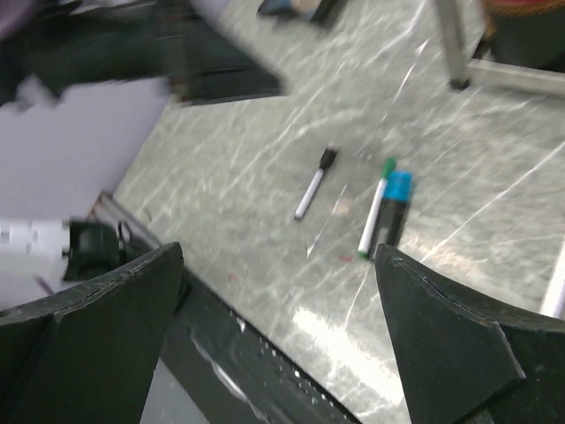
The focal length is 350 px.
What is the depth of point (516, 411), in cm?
6.2
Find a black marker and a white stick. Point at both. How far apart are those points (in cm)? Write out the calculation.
Black marker: at (395, 202), depth ≈ 37.5 cm
White stick: at (552, 305), depth ≈ 28.3 cm
Difference across the image ≈ 13.4 cm
Depth difference = 37.5 - 28.3 = 9.2 cm
Straight-line distance = √(difference across the image² + depth difference²) = √(13.4² + 9.2²) = 16.3 cm
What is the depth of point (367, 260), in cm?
38.5
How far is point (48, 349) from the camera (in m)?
0.069
